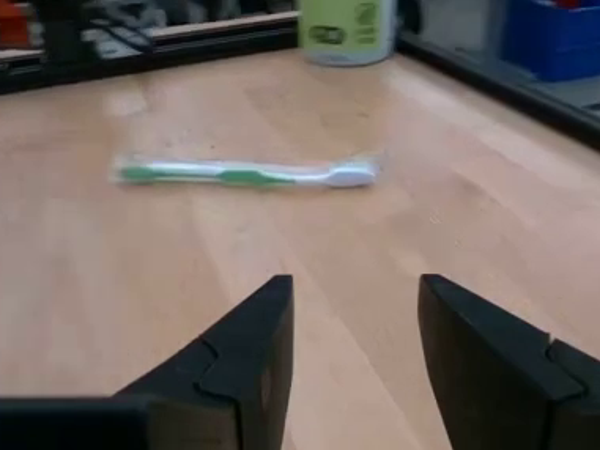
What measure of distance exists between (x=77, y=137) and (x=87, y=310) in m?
0.23

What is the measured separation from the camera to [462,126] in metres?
0.43

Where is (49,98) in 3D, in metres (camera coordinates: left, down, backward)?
(0.259, -0.131, -0.521)

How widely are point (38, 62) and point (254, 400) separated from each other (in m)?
0.59

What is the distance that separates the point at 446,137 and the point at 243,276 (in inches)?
8.81

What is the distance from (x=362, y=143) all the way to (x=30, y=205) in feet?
0.82

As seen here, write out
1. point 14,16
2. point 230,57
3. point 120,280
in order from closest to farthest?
point 120,280 < point 230,57 < point 14,16

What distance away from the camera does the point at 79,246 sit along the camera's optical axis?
1.027 feet

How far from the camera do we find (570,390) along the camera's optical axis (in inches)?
2.36

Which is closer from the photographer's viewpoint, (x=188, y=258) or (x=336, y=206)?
(x=188, y=258)

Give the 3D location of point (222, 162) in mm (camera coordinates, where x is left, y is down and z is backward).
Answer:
(59, -48, -388)

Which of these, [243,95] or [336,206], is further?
[243,95]

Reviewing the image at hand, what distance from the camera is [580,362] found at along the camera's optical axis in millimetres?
67

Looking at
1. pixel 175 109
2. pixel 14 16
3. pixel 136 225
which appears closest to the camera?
pixel 136 225

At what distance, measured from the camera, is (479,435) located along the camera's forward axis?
7.8 cm

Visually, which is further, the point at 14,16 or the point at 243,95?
the point at 14,16

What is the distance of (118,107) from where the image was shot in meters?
0.49

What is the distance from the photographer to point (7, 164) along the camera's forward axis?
1.329 ft

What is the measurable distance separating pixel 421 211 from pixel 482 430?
26.1cm

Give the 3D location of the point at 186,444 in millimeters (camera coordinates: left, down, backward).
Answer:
(9, 18, -41)

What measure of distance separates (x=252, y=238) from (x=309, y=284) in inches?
2.14

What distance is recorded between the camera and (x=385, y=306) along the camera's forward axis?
0.26m

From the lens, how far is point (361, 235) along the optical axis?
0.31 metres
